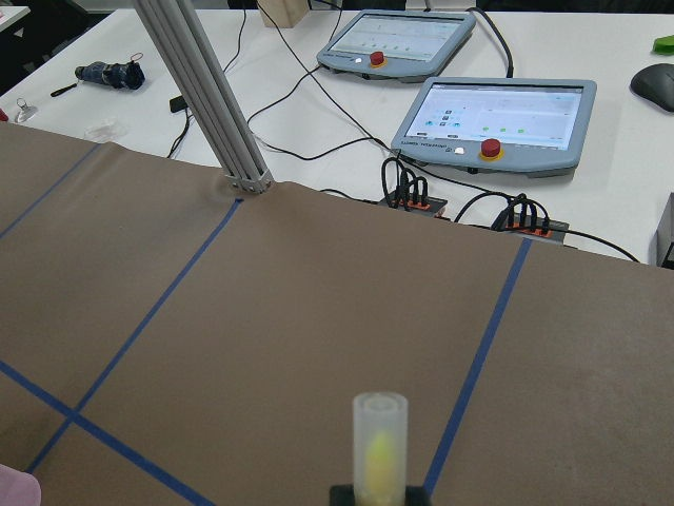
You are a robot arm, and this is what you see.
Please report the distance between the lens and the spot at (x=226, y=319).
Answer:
60.4 cm
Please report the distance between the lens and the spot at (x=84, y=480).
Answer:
51.5 cm
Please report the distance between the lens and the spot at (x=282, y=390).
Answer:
52.3 cm
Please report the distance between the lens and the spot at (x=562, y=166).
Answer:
71.2 cm
